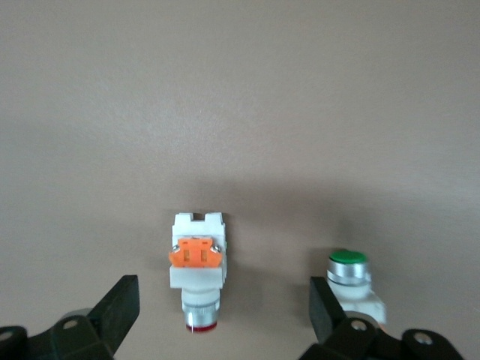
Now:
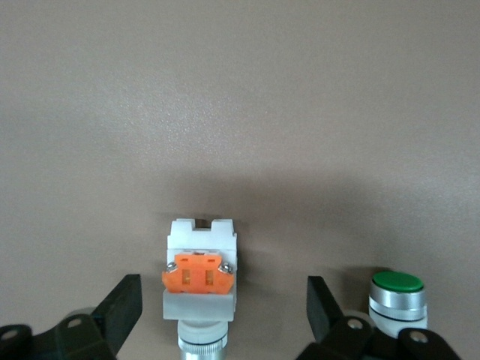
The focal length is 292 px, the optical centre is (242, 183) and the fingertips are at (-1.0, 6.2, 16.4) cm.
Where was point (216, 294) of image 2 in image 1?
[209, 268]
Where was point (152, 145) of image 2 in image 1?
[159, 157]
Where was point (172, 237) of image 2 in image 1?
[176, 226]
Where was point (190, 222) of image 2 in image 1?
[189, 215]
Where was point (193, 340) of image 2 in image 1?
[193, 303]
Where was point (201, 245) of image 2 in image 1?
[197, 232]
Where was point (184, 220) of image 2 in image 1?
[184, 213]
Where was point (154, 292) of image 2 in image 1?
[163, 269]
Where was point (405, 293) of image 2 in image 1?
[352, 265]
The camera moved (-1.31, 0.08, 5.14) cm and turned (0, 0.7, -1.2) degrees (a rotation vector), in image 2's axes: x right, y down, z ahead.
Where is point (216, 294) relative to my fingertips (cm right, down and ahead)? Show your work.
In image 1: (209, 268)
Lens distortion: small
Corrected for the turn = (209, 268) rotated by (0, -0.7, 1.2) degrees = (204, 267)
Shift in y = 267 - 294 = -27 px
Pixels from centre = 267 - 183 = 84 px
Depth = (focal length * move down - pixels from centre * move ahead) / shift = (292 * 0.08 - 84 * 5.14) / (-27) = (23.36 - 431.76) / (-27) = -408.4 / (-27) = 15.1 cm
Right of the camera = (x - centre x) * depth / focal length = (216 - 242) * 15.1 / 292 = -1.3 cm
Down from the camera = (y - centre y) * depth / focal length = (294 - 183) * 15.1 / 292 = 5.7 cm
Offset = (right, down, depth) - fingertips = (-1.3, 5.7, 15.1) - (-1.0, 6.2, 16.4) = (-0.3, -0.5, -1.3) cm
Between the fingers? yes
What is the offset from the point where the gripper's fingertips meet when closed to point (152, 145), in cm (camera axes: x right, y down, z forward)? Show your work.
In image 1: (159, 157)
Lens distortion: small
Corrected for the turn = (159, 157) rotated by (0, -0.7, 1.2) degrees = (156, 155)
Shift in y = 155 - 145 = 10 px
Pixels from centre = 155 - 183 = -28 px
Depth = (focal length * move down - pixels from centre * move ahead) / shift = (292 * 0.08 - (-28) * 5.14) / 10 = (23.36 - (-143.92)) / 10 = 167.28 / 10 = 16.7 cm
Right of the camera = (x - centre x) * depth / focal length = (152 - 242) * 16.7 / 292 = -5.1 cm
Down from the camera = (y - centre y) * depth / focal length = (145 - 183) * 16.7 / 292 = -2.2 cm
Offset = (right, down, depth) - fingertips = (-5.1, -2.2, 16.7) - (-1.0, 6.2, 16.4) = (-4.1, -8.4, 0.3) cm
Between the fingers? no
